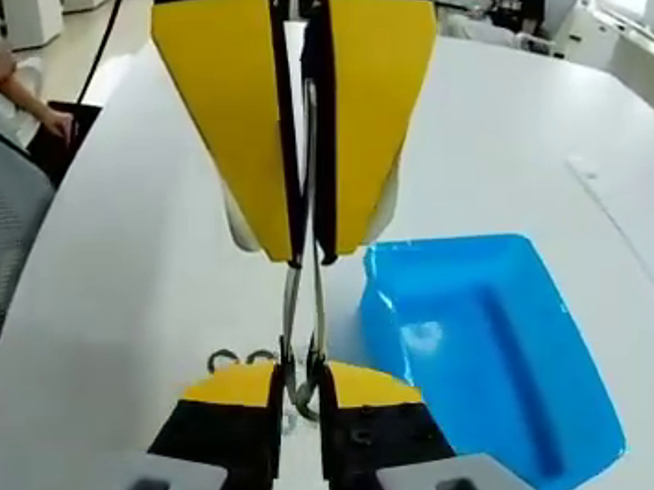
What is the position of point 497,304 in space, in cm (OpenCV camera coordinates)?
(12.5, 4.6, 26.6)

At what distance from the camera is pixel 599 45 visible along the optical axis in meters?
2.250

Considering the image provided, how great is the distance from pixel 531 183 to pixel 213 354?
0.358 metres

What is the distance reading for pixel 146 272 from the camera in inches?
9.96

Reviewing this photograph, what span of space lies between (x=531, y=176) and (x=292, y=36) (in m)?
0.458

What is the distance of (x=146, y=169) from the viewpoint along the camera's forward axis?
0.326m

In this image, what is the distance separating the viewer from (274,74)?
59mm

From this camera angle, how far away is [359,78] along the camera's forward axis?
63mm

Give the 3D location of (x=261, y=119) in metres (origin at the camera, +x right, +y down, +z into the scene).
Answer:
(-0.011, -0.020, 0.061)

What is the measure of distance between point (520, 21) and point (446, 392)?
223.4 cm

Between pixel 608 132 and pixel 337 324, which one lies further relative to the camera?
pixel 608 132

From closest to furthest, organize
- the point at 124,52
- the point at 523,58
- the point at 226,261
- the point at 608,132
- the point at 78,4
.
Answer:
the point at 226,261 < the point at 608,132 < the point at 523,58 < the point at 124,52 < the point at 78,4

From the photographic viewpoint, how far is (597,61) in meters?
2.317

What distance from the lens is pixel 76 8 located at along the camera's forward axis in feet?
9.251

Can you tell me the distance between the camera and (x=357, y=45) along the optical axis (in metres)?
0.061

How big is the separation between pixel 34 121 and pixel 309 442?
34.02 inches

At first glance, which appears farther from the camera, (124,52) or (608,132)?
(124,52)
